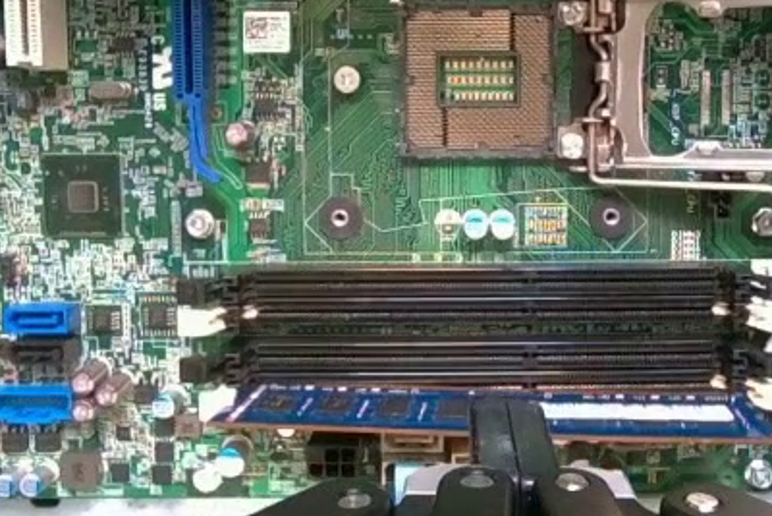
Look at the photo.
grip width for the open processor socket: 40 millimetres
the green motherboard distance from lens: 212 millimetres
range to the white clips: 198 millimetres
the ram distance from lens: 192 millimetres
